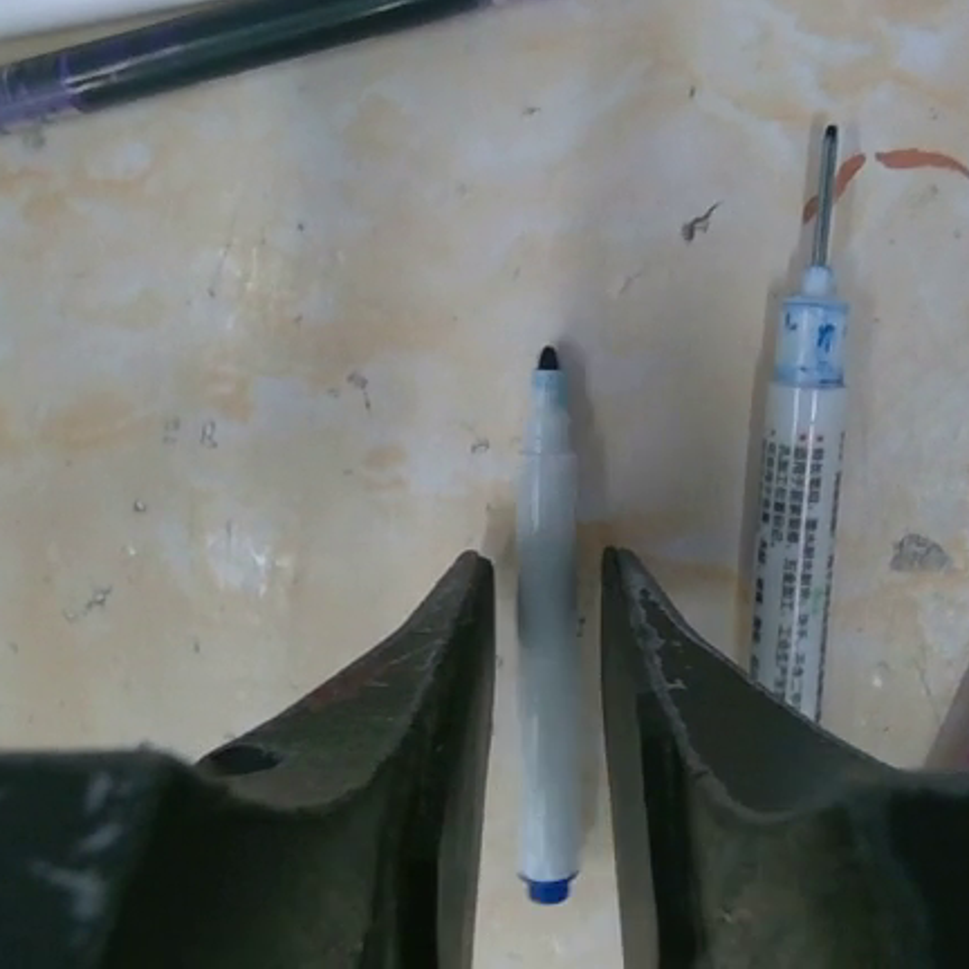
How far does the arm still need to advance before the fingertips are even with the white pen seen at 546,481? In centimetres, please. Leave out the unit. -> 1.0
